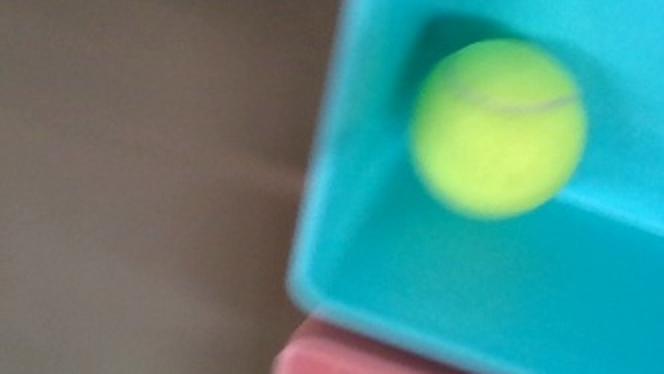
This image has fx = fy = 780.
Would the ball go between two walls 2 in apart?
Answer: Nope
